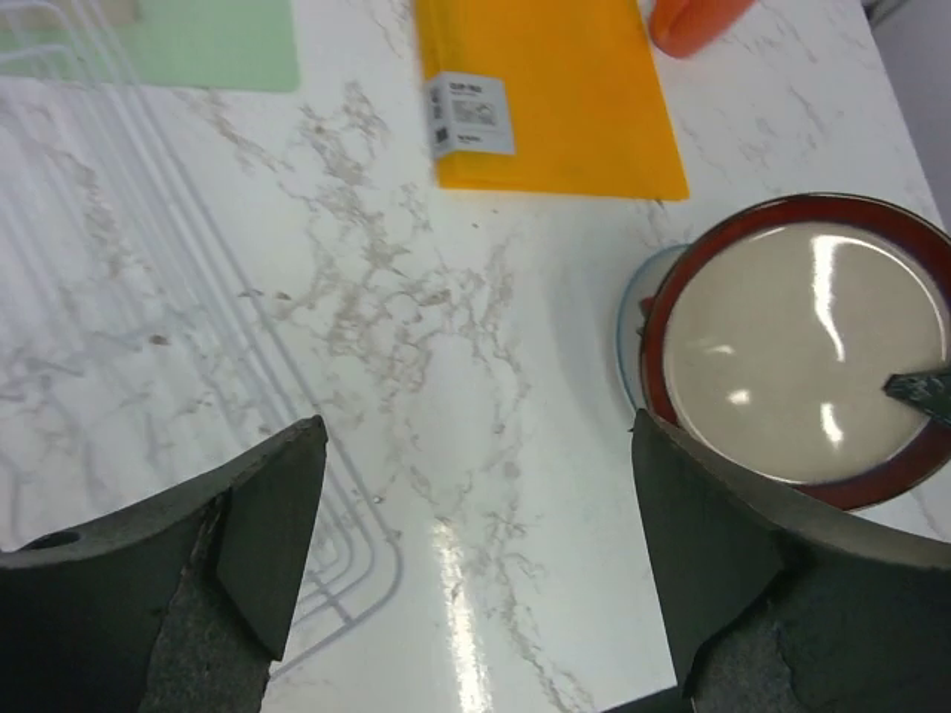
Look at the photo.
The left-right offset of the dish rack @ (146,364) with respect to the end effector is 20.2 cm left.
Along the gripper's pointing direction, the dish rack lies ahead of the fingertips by 13.9 cm.
